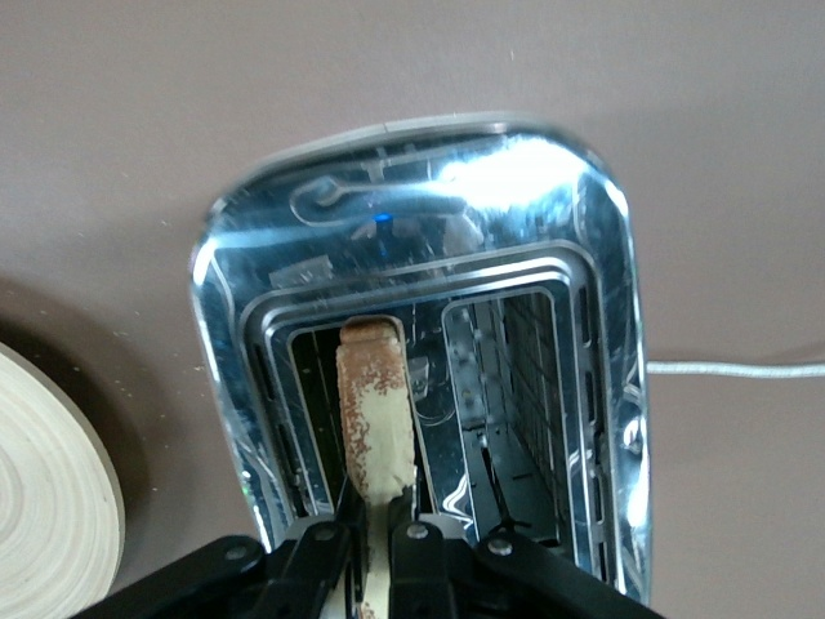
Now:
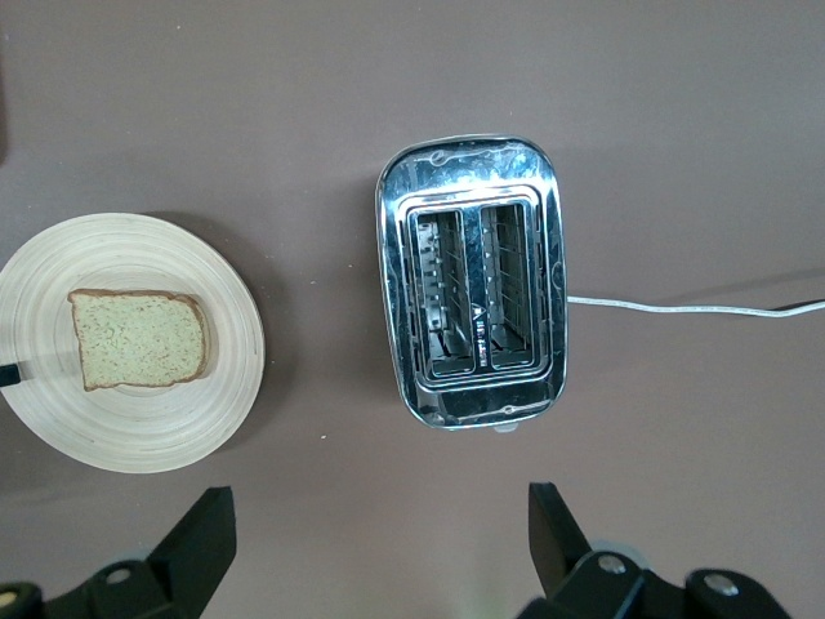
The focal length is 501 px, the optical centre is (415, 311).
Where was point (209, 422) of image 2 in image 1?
[61, 591]
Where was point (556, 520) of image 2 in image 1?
on the gripper
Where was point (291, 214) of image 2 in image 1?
[145, 263]
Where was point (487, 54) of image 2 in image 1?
out of view
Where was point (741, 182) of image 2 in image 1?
out of view
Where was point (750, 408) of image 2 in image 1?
out of view
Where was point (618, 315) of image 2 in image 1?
[703, 385]
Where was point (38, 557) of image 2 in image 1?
out of view
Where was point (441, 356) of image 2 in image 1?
hidden
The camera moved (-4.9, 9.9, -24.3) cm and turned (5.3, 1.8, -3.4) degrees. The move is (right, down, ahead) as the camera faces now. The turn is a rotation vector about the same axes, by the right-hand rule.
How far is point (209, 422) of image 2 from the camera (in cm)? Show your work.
In image 1: (61, 591)
Lens distortion: small
Corrected for the turn = (61, 591) rotated by (-5.3, -1.8, 3.4) degrees = (-4, 639)
Disparity in y = 639 - 422 = 217 px
Pixels from centre = 639 - 311 = 328 px
Depth = (focal length · move down - pixels from centre · move ahead) / disparity = (501 · 9.9 - 328 · (-24.3)) / 217 = (4959.9 - (-7970.4)) / 217 = 12930.3 / 217 = 59.6 cm
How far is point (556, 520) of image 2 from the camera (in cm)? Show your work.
In image 1: it moves with the camera, so can't triangulate
Depth ≈ 12.4 cm
